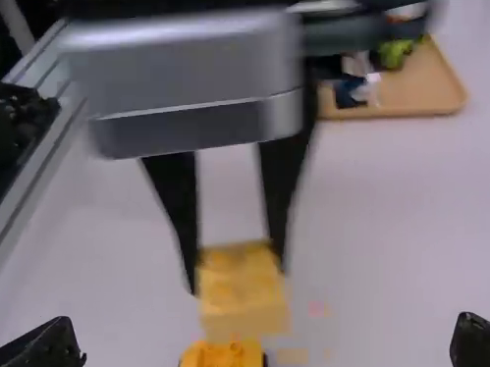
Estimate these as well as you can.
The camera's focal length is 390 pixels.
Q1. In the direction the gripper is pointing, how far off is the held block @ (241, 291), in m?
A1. Roughly 0.051 metres.

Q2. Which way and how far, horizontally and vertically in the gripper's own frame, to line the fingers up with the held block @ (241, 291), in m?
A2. 0.009 metres left and 0.029 metres down.

